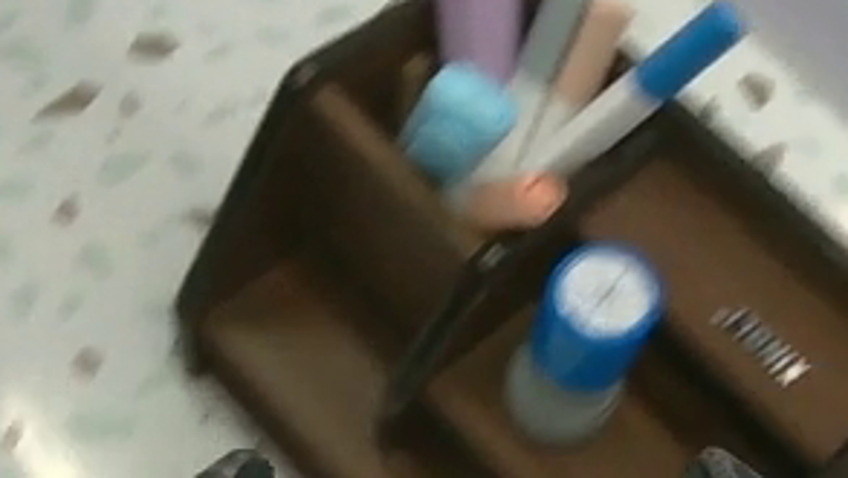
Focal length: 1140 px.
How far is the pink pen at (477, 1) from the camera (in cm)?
32.9
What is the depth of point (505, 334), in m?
0.338
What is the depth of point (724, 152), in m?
0.317
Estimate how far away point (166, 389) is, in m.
0.404
